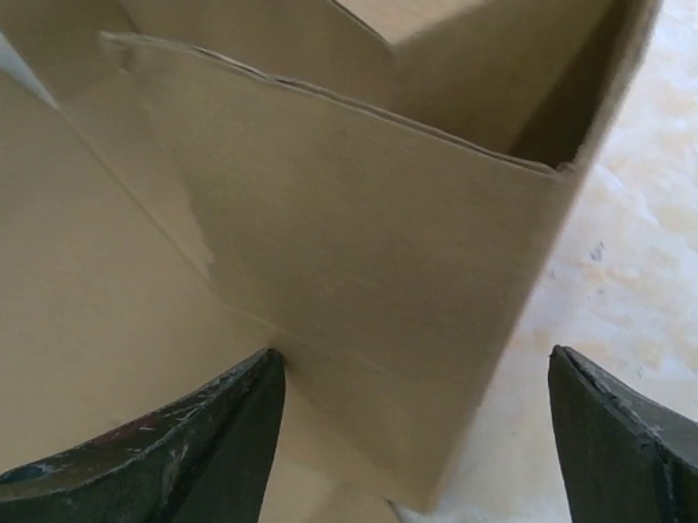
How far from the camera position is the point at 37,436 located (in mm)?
250

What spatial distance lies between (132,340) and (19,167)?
0.121m

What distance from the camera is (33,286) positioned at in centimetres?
28.4

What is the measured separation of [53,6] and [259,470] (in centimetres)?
33.2

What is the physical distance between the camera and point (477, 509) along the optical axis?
213 mm

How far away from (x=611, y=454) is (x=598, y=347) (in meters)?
0.154

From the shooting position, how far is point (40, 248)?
0.295m

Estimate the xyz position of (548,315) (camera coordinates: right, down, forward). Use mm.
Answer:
(86, 23, 247)

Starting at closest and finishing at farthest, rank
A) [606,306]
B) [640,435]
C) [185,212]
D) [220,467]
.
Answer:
[640,435] < [220,467] < [606,306] < [185,212]

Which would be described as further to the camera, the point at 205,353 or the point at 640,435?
the point at 205,353

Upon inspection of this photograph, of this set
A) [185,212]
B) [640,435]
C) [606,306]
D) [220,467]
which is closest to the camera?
[640,435]

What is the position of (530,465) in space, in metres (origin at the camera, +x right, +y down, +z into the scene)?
(0.070, 0.078, 0.218)

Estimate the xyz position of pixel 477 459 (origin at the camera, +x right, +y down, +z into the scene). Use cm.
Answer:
(4.9, 7.6, 22.2)

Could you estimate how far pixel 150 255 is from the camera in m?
0.286

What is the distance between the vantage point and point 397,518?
8.51 inches

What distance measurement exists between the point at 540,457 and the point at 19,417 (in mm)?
207

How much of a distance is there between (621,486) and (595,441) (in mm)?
15

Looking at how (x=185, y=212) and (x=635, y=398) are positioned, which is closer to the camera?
(x=635, y=398)

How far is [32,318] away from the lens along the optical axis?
0.277m

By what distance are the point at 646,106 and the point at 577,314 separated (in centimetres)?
13.0

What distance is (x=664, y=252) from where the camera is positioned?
0.836 ft

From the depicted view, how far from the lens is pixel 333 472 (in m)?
0.220
